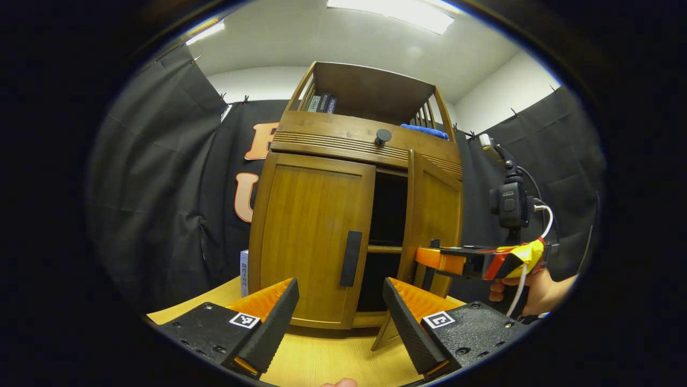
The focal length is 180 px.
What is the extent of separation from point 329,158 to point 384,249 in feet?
0.907

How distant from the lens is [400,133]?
0.424 m

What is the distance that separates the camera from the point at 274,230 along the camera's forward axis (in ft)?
1.135

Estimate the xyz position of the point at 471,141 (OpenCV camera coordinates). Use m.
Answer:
(1.059, -0.507, 1.045)

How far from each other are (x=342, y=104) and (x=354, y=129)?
52.5cm

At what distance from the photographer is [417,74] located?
56.62 inches

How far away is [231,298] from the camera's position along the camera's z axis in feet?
1.476

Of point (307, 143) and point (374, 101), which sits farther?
point (374, 101)

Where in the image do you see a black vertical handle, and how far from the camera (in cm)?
(350, 258), 32.4 cm

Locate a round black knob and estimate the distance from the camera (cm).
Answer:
(383, 136), 37.6 cm

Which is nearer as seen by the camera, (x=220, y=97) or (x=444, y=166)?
(x=444, y=166)

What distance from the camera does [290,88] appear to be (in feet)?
4.742

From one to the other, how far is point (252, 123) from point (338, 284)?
3.744 feet

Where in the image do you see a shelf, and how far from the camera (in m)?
(384, 249), 0.379 m

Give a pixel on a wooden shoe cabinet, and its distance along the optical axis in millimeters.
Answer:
[332,142], 396 millimeters

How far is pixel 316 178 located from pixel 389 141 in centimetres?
21.7

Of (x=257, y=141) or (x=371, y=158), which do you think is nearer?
(x=371, y=158)

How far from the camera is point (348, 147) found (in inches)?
15.59

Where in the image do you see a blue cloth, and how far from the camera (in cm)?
(424, 130), 46.2 cm

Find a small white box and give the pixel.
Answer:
(245, 271)

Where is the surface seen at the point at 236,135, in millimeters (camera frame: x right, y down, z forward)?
(-699, -456, 920)

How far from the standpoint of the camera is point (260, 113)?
0.955m

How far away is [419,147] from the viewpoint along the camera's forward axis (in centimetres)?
41.8
